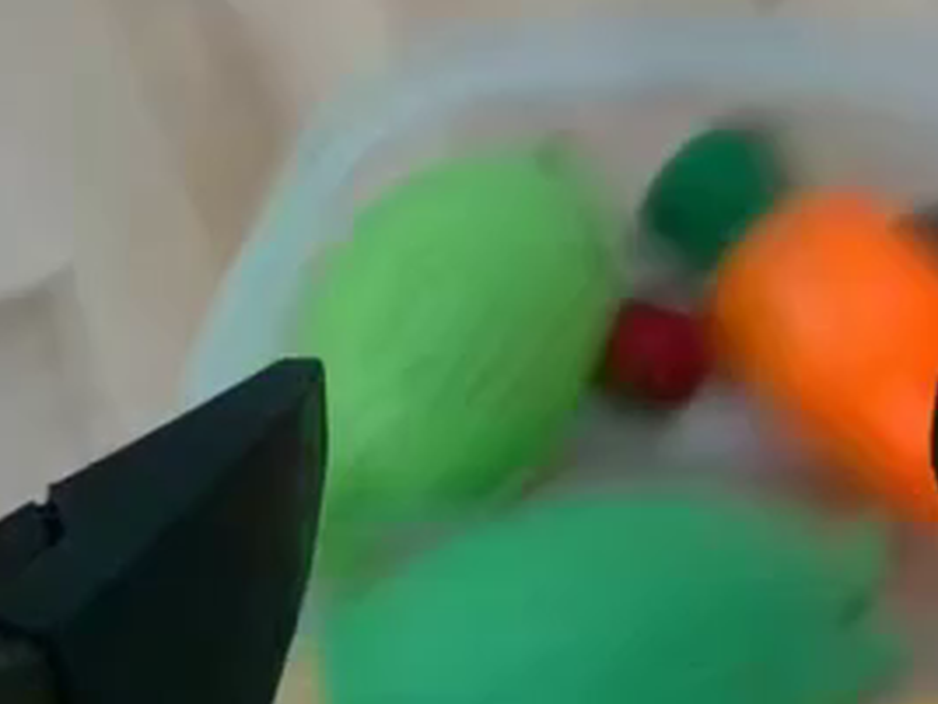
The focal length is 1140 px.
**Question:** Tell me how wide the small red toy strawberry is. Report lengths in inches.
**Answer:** The true width of the small red toy strawberry is 0.8 inches.

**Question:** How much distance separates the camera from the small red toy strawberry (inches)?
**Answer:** The depth of the small red toy strawberry is 8.6 inches.

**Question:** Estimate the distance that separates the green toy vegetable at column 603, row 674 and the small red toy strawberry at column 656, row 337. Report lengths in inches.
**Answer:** The green toy vegetable at column 603, row 674 and the small red toy strawberry at column 656, row 337 are 2.9 inches apart.

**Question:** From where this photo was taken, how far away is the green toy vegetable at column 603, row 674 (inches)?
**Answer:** The camera sees the green toy vegetable at column 603, row 674 at a depth of 6.2 inches.

